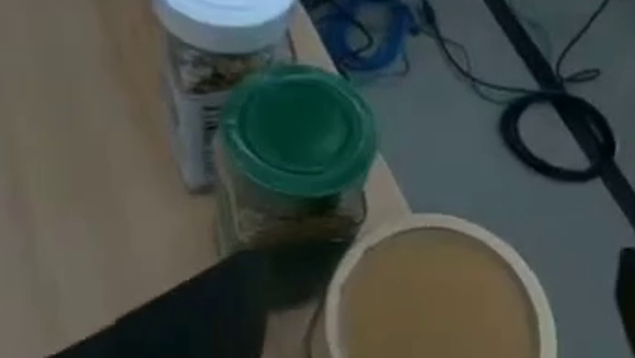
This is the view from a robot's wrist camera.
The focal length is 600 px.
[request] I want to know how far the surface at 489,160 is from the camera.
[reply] 142.9 centimetres.
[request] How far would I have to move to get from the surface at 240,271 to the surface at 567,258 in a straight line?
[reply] 137.4 centimetres.
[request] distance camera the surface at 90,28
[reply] 30.7 centimetres.
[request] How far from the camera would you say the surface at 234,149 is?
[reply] 16.6 centimetres.
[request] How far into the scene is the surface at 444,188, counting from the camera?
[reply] 137.7 centimetres.
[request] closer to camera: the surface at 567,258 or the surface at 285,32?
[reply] The surface at 285,32.
